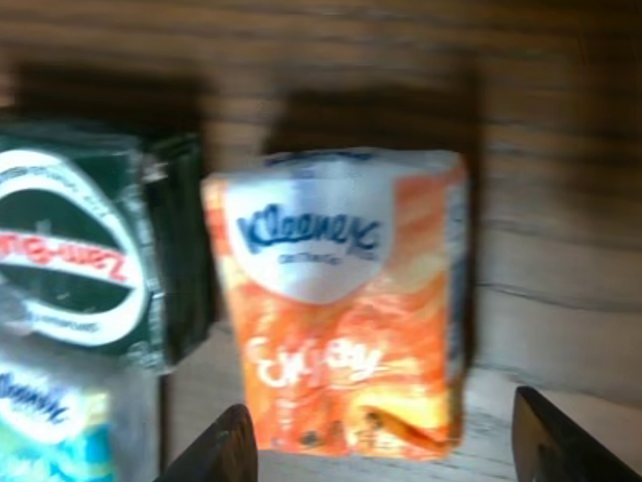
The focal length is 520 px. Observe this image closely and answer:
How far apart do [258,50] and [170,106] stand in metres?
0.030

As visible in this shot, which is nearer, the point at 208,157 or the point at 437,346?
the point at 437,346

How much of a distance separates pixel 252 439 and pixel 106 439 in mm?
92

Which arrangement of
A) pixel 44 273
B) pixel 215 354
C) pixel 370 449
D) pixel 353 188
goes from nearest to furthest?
1. pixel 353 188
2. pixel 370 449
3. pixel 44 273
4. pixel 215 354

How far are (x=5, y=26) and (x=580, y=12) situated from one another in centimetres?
14.7

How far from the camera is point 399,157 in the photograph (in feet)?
0.355

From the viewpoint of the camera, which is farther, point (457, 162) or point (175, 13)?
point (175, 13)

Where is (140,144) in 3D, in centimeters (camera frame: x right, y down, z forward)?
(-4.2, -2.2, 12.6)

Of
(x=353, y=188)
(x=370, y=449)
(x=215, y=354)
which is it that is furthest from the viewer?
(x=215, y=354)

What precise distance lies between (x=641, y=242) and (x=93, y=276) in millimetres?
135

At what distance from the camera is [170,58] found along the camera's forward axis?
0.447 feet

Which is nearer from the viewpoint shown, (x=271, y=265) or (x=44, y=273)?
(x=271, y=265)

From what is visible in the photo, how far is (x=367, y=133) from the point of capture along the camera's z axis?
12.5cm

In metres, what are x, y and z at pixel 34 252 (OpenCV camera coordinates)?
(-0.076, 0.003, 0.145)

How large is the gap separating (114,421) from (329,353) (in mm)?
85

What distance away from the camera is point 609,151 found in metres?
0.108

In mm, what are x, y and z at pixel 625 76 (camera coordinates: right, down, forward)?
(63, -34, 102)

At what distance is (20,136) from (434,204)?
0.338ft

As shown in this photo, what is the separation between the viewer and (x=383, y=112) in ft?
0.401

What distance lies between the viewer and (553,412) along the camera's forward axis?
0.077 m

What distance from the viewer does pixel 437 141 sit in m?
0.120

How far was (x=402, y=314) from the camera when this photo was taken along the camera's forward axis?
0.108 m

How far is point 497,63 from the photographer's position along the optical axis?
11.0cm
